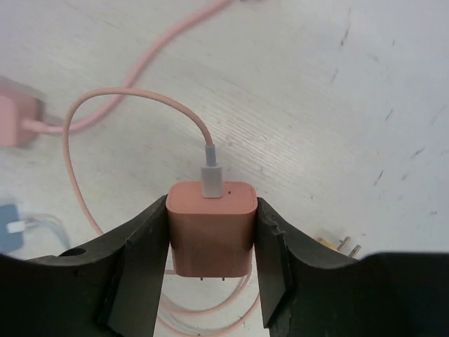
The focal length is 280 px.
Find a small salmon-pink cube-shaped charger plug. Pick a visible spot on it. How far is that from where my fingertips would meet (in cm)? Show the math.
Where the fingertips would meet: at (213, 203), depth: about 14.9 cm
Small salmon-pink cube-shaped charger plug: at (19, 107), depth: about 22.3 cm
Ahead = object depth - fingertip depth = 22.3 - 14.9 = 7.4 cm
Right of the fingertips: about -16.3 cm
Down from the fingertips: about -7.1 cm
Total distance = sqrt(ahead^2 + right^2 + down^2) = sqrt(7.4^2 + (-16.3)^2 + (-7.1)^2) = 19.3 cm
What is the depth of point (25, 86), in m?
0.242
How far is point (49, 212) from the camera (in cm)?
25.3
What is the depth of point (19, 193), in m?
0.251
